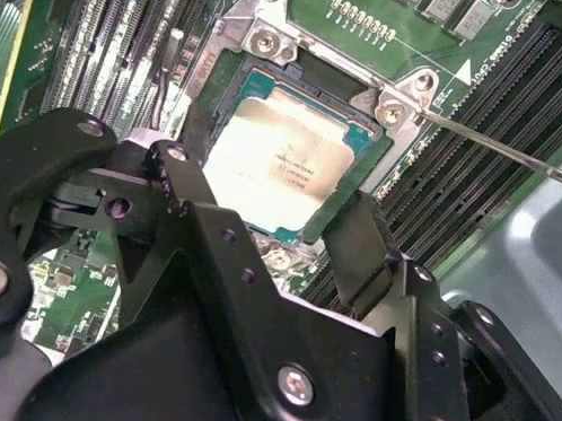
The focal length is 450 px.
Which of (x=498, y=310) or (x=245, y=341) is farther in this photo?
(x=498, y=310)

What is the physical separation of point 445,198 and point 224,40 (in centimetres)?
9.8

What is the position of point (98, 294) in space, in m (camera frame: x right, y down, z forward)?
(-0.080, 0.037, 0.193)

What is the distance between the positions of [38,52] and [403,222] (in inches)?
5.36

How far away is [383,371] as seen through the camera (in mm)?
86

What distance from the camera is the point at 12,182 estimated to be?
0.075m

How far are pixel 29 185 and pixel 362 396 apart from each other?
2.72 inches

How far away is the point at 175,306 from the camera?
2.97 inches

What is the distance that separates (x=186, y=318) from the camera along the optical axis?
0.073 meters

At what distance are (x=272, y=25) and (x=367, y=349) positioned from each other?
0.094m

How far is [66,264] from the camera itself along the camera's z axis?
182mm

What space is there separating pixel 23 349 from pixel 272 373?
36mm

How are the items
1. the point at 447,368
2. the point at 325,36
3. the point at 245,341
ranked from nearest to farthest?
1. the point at 245,341
2. the point at 447,368
3. the point at 325,36

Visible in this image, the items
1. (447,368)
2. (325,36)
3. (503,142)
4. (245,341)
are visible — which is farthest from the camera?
(503,142)

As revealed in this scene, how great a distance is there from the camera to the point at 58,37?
0.403ft

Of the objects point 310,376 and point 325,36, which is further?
point 325,36

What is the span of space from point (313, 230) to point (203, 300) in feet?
0.339

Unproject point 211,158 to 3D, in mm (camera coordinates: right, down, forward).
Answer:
(-23, -17, 148)

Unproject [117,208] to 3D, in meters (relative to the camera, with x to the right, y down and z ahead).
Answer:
(-0.039, -0.001, 0.105)

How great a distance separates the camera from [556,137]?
15.6 centimetres

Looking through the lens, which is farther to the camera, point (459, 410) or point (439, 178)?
point (439, 178)

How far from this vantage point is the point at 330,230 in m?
0.157

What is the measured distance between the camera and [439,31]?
136mm
